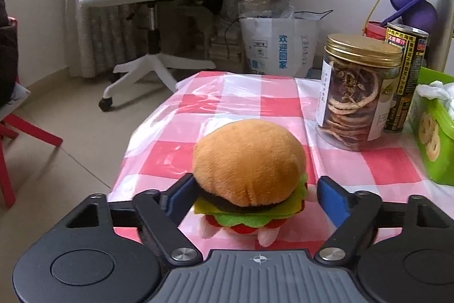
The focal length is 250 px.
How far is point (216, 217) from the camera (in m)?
0.135
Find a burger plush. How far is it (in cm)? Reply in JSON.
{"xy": [250, 173], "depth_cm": 12.6}
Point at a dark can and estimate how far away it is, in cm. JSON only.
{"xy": [412, 40], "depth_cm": 23.0}
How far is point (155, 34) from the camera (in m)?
1.007
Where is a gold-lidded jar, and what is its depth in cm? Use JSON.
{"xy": [360, 67], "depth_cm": 21.4}
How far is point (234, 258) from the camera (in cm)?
5.8
